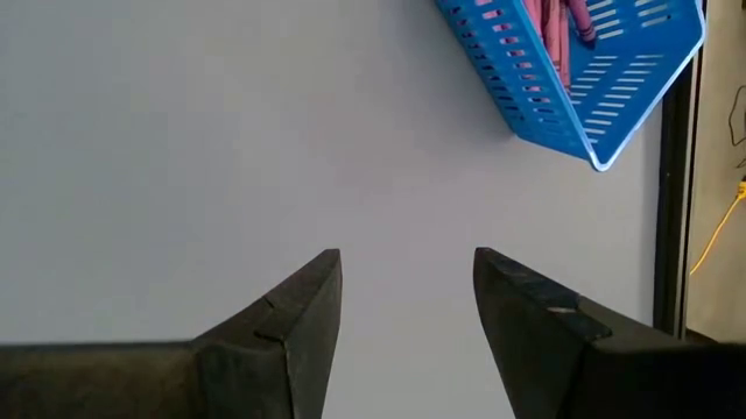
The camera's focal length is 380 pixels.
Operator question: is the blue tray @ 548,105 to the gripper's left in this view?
Nope.

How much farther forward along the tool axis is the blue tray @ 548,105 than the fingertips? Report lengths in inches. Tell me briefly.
Roughly 3.6 inches.

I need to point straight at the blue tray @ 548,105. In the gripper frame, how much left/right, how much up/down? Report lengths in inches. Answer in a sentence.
The gripper should go 2.9 inches to the right and 1.5 inches up.

